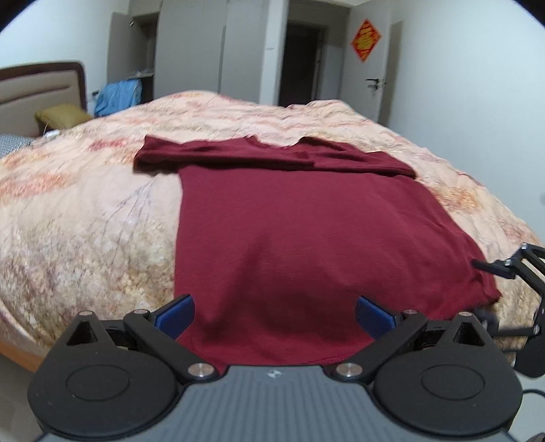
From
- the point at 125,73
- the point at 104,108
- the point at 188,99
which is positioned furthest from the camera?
the point at 125,73

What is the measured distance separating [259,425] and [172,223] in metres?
0.24

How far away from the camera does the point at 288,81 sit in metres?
3.69

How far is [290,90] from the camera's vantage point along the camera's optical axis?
12.443 ft

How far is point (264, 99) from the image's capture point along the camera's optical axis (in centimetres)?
269.4

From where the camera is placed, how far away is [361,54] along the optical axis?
2.10m

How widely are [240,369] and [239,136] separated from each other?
66.9cm

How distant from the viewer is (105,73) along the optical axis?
1879 millimetres

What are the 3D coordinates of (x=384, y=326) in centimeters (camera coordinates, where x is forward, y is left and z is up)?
(10.1, -4.9, -4.1)

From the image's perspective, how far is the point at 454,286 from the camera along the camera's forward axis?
23.7cm

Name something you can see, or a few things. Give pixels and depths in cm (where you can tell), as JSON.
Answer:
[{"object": "floral peach quilt", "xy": [85, 211], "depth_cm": 25.2}, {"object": "red diamond decoration", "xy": [367, 39], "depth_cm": 194.2}, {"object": "olive pillow", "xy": [63, 117]}, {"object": "maroon shirt", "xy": [306, 231], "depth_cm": 25.2}, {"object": "padded headboard", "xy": [41, 88]}]

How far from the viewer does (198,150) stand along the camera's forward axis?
0.43 meters

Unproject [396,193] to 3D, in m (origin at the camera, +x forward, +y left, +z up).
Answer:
(0.360, -0.189, 0.065)

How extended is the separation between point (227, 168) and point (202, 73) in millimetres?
2810

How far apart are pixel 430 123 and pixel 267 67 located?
1885 millimetres

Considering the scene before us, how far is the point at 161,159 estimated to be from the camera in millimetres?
360

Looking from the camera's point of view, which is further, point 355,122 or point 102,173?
point 355,122

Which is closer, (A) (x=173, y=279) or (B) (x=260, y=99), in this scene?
(A) (x=173, y=279)
